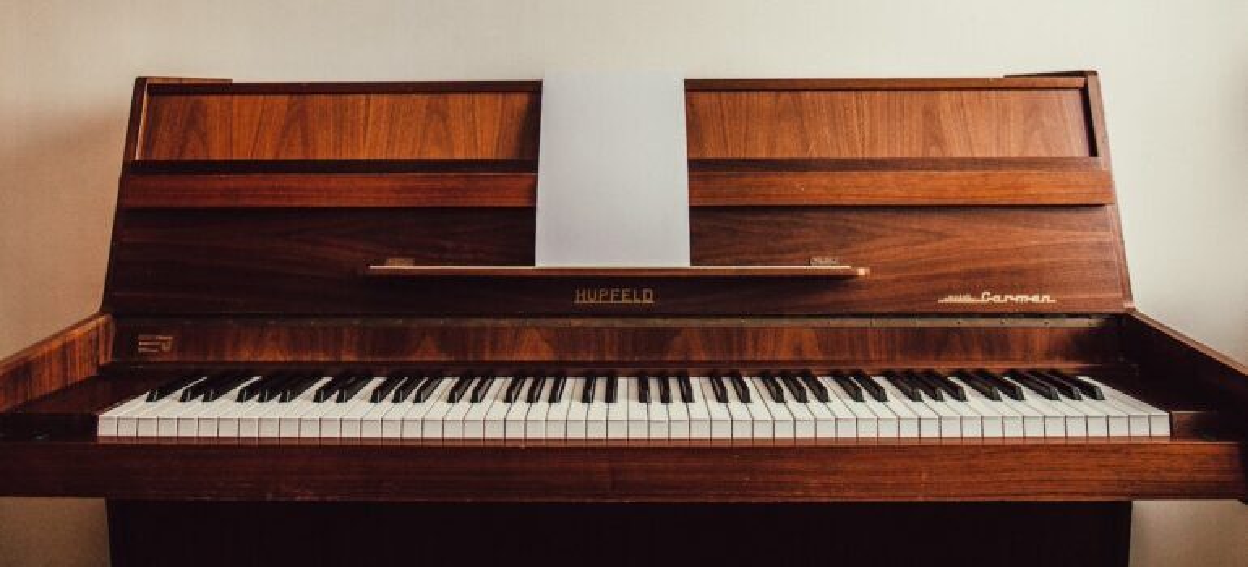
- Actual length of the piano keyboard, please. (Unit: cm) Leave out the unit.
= 125.4
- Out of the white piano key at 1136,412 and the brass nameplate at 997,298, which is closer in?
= white piano key
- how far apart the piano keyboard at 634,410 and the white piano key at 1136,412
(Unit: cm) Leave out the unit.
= 57.1
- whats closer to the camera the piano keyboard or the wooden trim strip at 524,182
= piano keyboard
